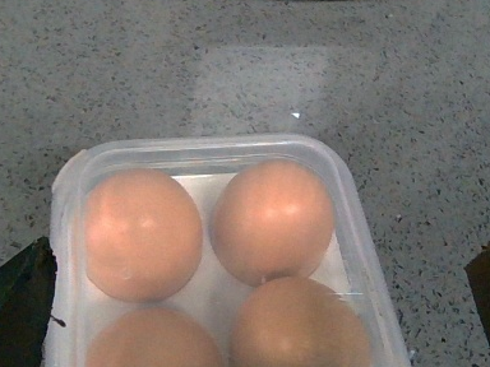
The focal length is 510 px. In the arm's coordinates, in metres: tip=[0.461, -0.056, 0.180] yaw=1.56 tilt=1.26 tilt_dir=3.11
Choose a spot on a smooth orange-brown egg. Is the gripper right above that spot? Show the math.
Smooth orange-brown egg: pixel (272, 221)
Where the gripper would land: (230, 349)
Error right in the picture ≈ 0.012 m
Error up in the picture ≈ 0.035 m
Picture right, in the arm's axes = (cos(yaw), sin(yaw)) = (cos(1.56), sin(1.56)) = (0.011, 1.000)
Picture up, in the arm's axes = (-sin(yaw), cos(yaw)) = (-1.000, 0.011)
Move = error right × picture right + error up × picture up = 0.012 × (0.011, 1.000) + 0.035 × (-1.000, 0.011) = (-0.035, 0.012) m
Goal = tip + move = (0.461, -0.056) + (-0.035, 0.012) = (0.426, -0.044) m
Length of the move = √((-0.035)² + 0.012²) = 0.037 m
Lined up (within 0.02 m)? 0.037 ≥ 0.02, so no
